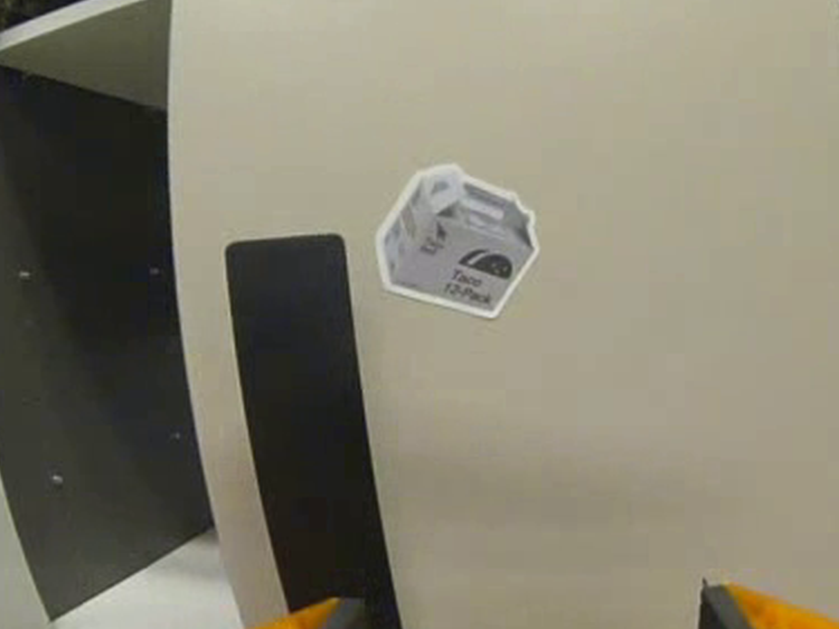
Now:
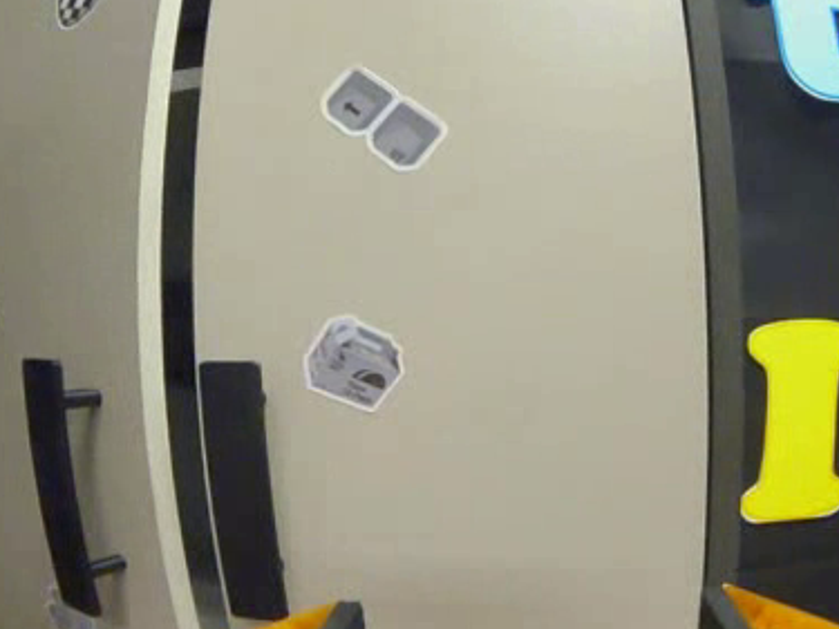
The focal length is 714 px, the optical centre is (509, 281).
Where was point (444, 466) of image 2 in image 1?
[580, 355]
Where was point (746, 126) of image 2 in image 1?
hidden
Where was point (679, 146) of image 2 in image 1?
out of view
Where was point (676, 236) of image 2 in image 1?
[829, 68]
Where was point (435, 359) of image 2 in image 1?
[562, 219]
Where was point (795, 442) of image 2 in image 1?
out of view
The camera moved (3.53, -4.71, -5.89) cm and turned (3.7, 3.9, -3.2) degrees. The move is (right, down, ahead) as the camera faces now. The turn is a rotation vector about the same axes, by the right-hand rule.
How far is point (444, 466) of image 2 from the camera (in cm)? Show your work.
In image 1: (580, 355)
Lens distortion: too large to triangulate
Depth ~ 31.2 cm
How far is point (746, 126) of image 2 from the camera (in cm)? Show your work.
In image 1: hidden, so can't triangulate
Depth ~ 95.3 cm
